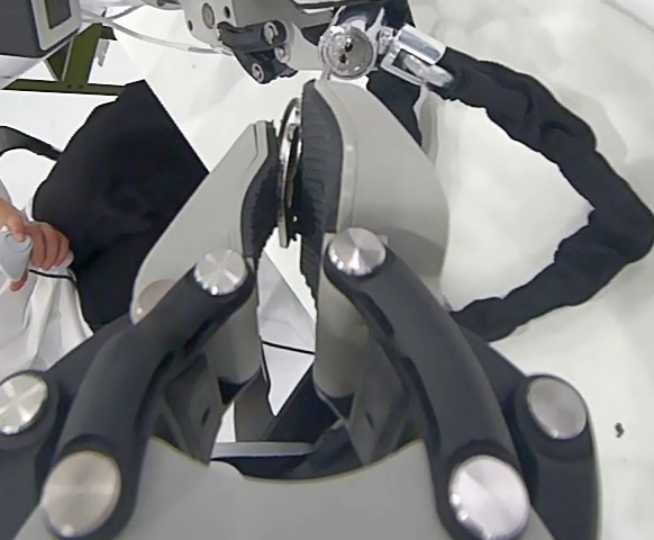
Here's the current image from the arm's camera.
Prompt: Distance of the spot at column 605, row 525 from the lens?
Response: 30.0 cm

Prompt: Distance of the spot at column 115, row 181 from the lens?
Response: 63.7 cm

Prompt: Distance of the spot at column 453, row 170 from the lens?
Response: 31.2 cm

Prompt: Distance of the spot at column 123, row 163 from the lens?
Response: 62.4 cm

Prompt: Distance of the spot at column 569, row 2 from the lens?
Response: 23.9 cm

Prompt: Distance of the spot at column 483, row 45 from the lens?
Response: 27.7 cm

